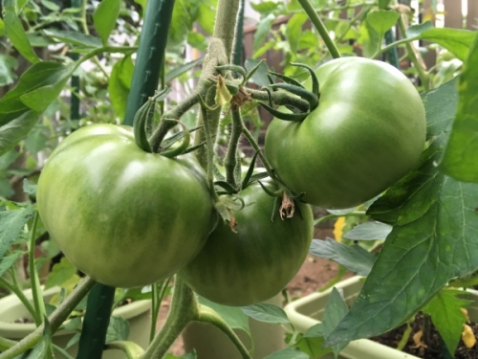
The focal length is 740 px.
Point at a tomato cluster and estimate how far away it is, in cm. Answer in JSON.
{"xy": [178, 204], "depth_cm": 33.8}
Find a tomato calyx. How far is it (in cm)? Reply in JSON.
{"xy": [295, 91], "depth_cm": 36.0}
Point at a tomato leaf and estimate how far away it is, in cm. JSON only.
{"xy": [447, 316], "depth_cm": 55.0}
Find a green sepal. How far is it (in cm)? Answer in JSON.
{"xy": [141, 124], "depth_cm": 34.9}
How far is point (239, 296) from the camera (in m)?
0.405
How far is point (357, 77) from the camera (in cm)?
35.5
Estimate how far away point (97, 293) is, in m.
0.459
